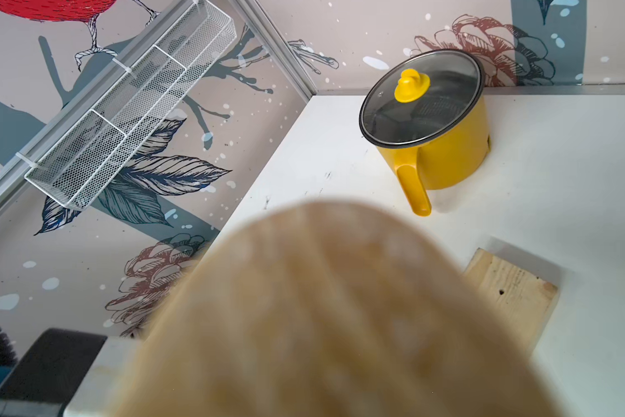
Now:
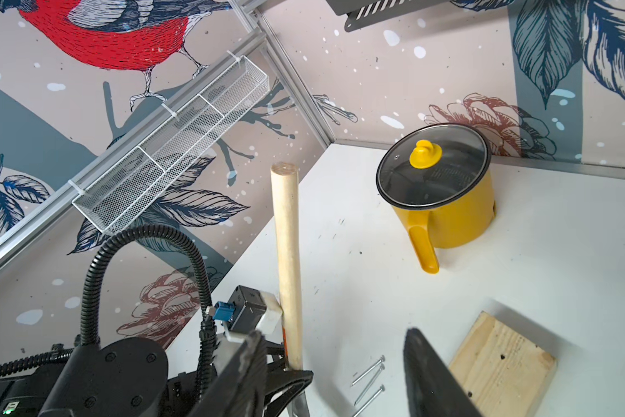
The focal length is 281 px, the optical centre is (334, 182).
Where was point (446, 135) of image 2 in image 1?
[435, 64]
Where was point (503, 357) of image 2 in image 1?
[502, 292]
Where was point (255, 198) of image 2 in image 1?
[236, 160]
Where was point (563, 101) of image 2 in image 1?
[564, 12]
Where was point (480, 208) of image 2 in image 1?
[473, 142]
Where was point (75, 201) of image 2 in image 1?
[28, 175]
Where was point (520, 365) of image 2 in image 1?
[520, 299]
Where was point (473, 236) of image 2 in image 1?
[466, 173]
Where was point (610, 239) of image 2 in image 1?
[615, 161]
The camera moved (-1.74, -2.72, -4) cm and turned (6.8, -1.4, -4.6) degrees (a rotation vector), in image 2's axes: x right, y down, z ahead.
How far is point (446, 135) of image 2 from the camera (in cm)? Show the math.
In image 1: (435, 64)
Lens distortion: small, but non-square pixels can throw off triangulation
Estimated depth ≈ 45.6 cm
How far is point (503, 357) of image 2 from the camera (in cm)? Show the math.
In image 1: (502, 292)
Lens distortion: small, but non-square pixels can throw off triangulation
Estimated depth ≈ 31.3 cm
